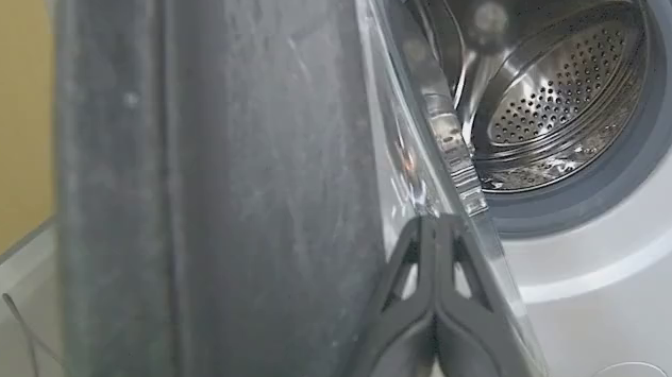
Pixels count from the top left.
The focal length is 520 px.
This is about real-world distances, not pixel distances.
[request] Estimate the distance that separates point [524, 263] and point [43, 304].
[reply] Approx. 0.881 meters
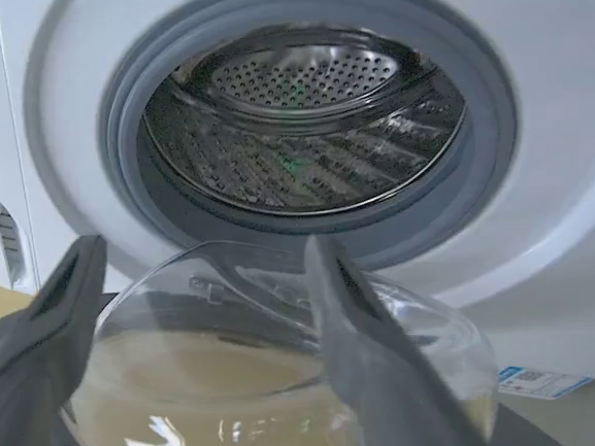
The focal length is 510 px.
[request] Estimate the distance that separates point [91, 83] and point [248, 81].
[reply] Approx. 0.471 meters
